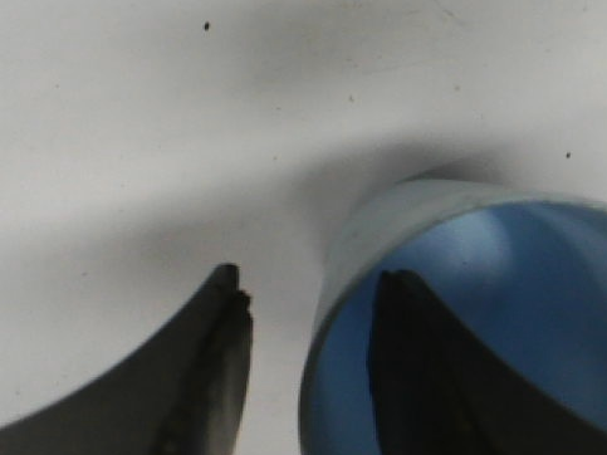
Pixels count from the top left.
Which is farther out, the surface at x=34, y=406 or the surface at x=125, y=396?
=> the surface at x=34, y=406
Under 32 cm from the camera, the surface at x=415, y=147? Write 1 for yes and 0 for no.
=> 1
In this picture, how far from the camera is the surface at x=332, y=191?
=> 18.0 cm
